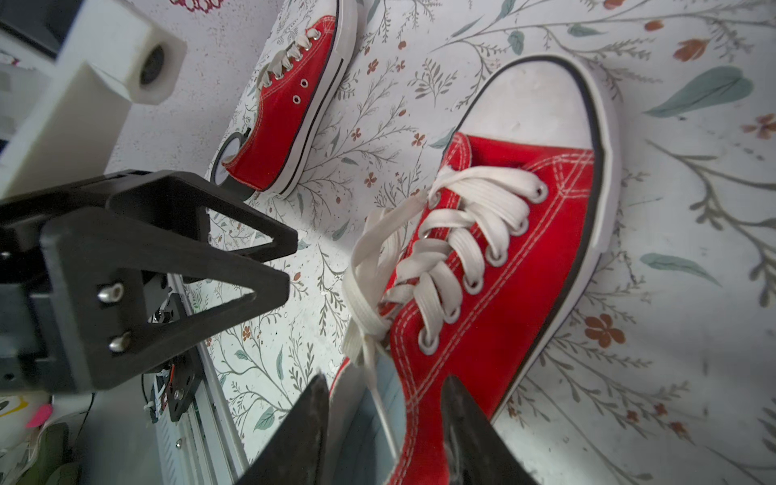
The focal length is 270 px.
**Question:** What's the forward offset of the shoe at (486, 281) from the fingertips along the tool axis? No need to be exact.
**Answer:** 34 millimeters

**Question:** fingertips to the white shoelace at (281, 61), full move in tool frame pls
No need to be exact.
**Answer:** left: 119 millimeters / up: 117 millimeters / forward: 290 millimeters

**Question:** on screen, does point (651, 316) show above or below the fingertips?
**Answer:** above

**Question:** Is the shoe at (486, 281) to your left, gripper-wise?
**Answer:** no

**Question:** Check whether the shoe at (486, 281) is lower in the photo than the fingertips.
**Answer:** no

